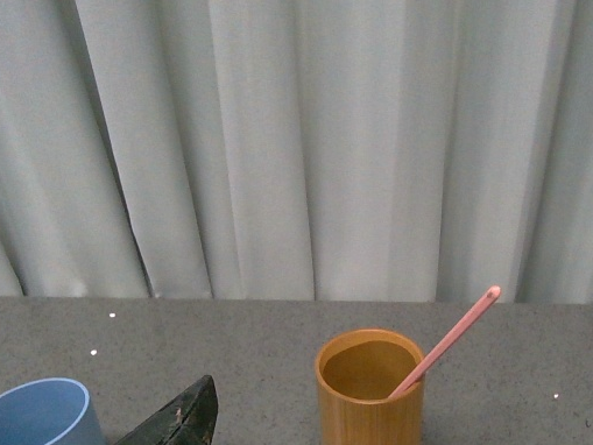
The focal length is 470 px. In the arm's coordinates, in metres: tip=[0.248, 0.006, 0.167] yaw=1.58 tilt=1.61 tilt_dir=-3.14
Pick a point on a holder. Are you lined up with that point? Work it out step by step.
Holder: pixel (369, 418)
Spot straight below the gripper: below the picture
Error right in the picture ~ -0.006 m
Error up in the picture ~ 0.160 m
Picture right, in the arm's axes = (cos(yaw), sin(yaw)) = (cos(1.58), sin(1.58)) = (-0.009, 1.000)
Picture up, in the arm's axes = (-sin(yaw), cos(yaw)) = (-1.000, -0.009)
Move = error right * picture right + error up * picture up = -0.006 * (-0.009, 1.000) + 0.160 * (-1.000, -0.009) = (-0.160, -0.007) m
New position = tip + move = (0.248, 0.006) + (-0.160, -0.007) = (0.088, -0.001) m
Length of the move = sqrt((-0.160)**2 + (-0.007)**2) = 0.160 m
Lined up (within 0.02 m)? 0.160 >= 0.02, so no
